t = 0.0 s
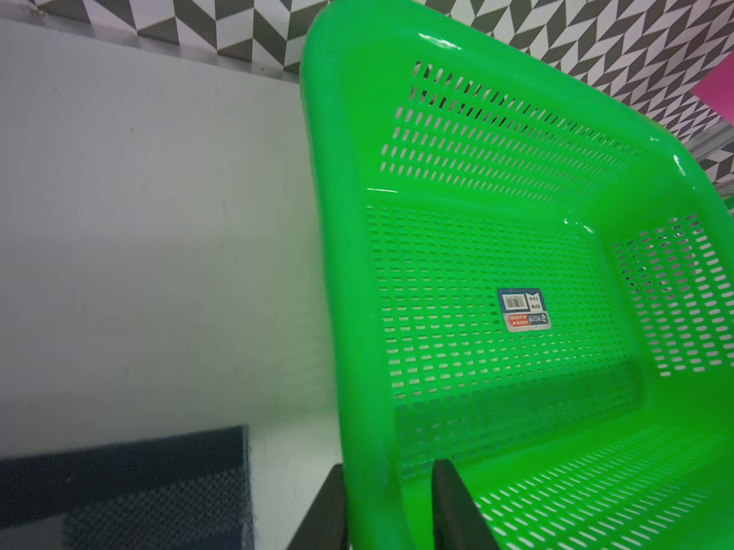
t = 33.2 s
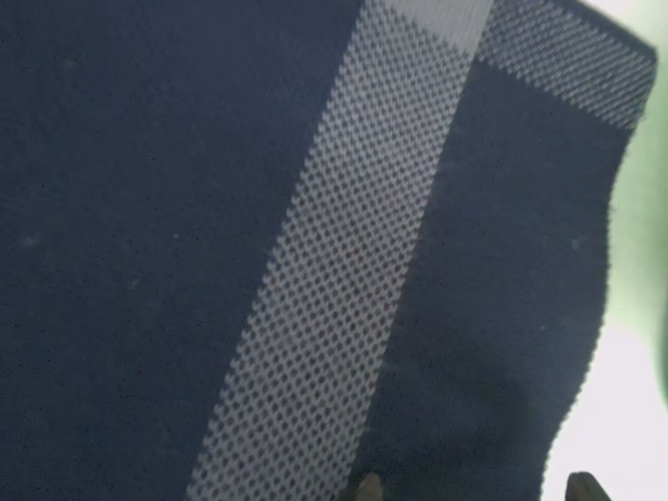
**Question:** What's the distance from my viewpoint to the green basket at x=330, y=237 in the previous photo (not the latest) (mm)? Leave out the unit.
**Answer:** 100

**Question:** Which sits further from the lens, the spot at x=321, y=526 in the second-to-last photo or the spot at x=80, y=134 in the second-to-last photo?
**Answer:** spot at x=80, y=134 in the second-to-last photo

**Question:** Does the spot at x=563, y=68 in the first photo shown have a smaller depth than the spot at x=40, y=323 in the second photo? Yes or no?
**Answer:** no

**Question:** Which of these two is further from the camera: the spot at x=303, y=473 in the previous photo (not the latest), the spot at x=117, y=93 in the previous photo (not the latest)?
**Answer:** spot at x=117, y=93 in the previous photo (not the latest)

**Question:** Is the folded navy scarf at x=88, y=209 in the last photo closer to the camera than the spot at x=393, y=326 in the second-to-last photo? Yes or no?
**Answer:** yes

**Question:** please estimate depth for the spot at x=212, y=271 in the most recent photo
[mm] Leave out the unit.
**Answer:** 110

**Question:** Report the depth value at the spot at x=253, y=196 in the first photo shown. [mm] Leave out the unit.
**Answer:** 214

